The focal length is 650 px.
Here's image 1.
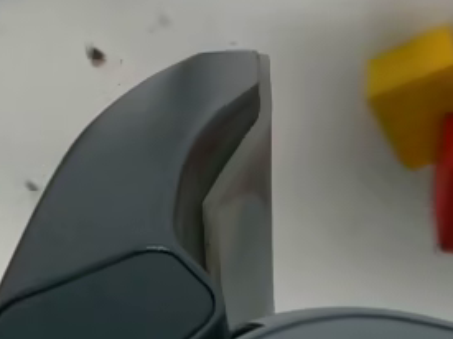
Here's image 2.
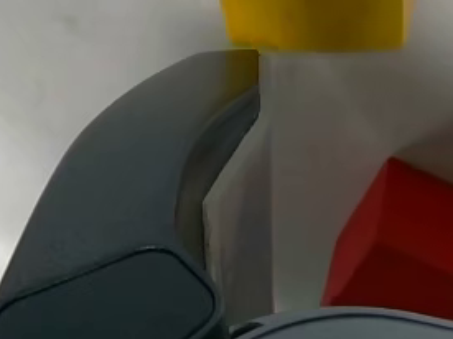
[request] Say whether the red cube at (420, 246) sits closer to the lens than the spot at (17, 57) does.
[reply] Yes
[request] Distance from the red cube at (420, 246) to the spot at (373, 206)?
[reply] 0.8 inches
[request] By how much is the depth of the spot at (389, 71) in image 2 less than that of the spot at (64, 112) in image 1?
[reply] 6.4 inches
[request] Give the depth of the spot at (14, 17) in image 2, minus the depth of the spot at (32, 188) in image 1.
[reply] -6.9 inches
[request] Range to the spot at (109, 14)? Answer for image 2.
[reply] 7.3 inches
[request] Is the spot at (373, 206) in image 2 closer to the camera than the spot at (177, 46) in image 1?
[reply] Yes
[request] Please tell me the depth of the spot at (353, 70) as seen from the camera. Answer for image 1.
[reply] 11.3 inches
